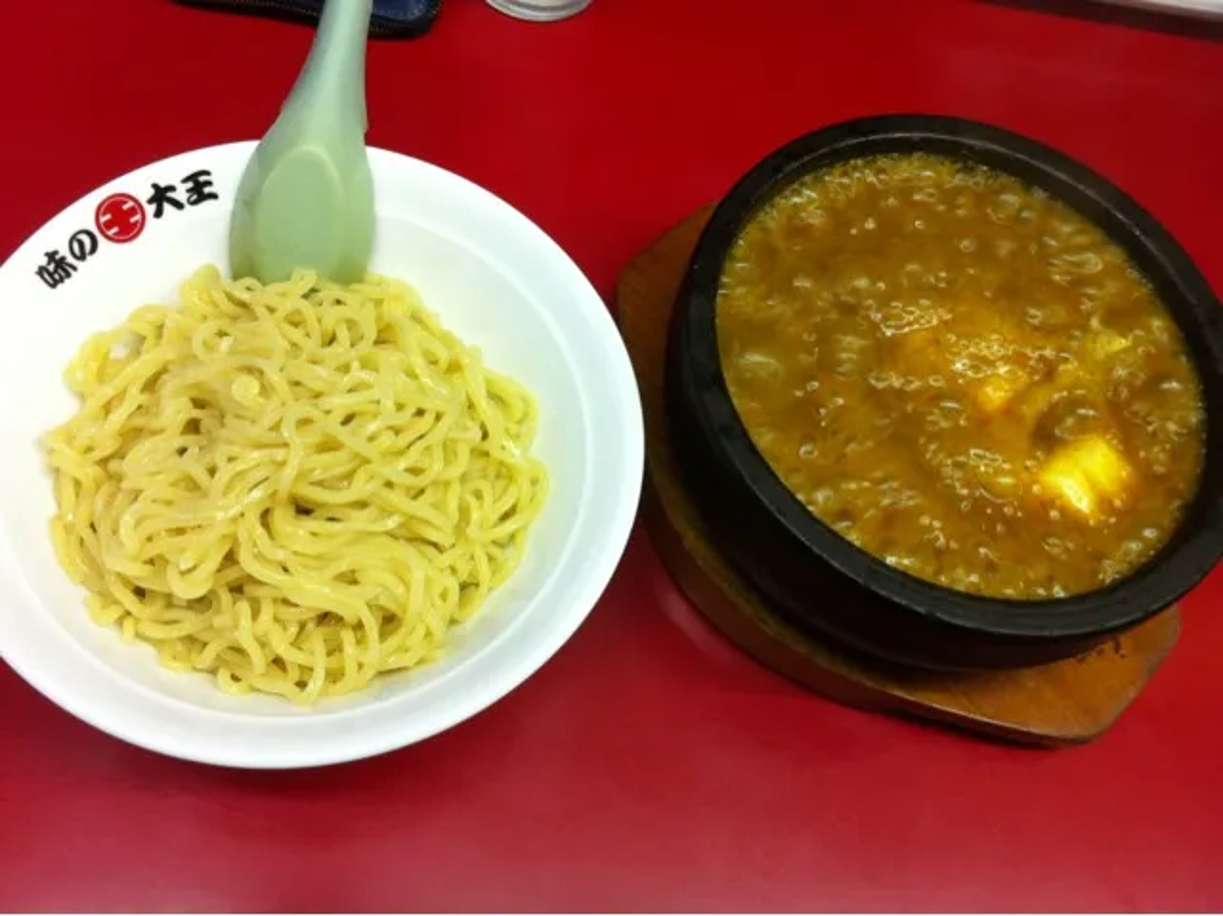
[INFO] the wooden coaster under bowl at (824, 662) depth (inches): 22.9
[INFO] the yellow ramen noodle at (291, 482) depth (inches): 21.8
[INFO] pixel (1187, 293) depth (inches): 23.6
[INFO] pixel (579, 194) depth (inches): 27.6
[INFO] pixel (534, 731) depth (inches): 23.1
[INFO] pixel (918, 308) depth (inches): 23.6
